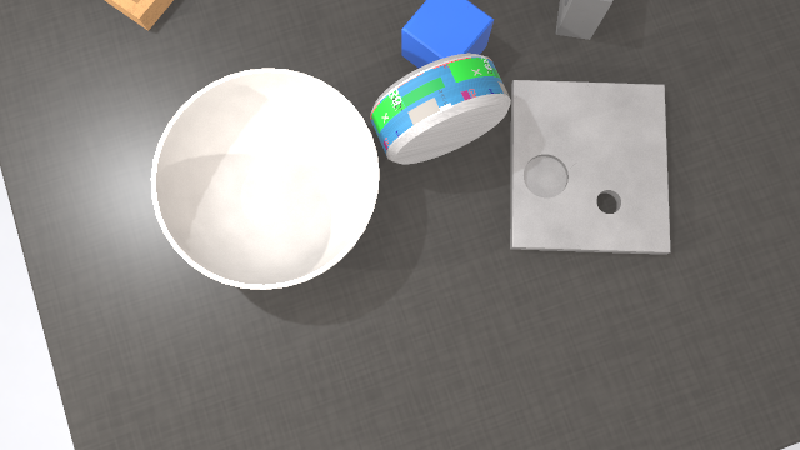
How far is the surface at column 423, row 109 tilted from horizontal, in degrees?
23

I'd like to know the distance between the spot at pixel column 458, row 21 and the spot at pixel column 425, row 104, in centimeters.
8.5

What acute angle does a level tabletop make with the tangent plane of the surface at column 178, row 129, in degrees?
80

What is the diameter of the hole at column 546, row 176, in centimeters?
3.0

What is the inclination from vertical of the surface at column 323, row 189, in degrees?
81

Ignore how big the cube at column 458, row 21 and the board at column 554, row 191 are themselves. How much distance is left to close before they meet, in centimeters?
3.1

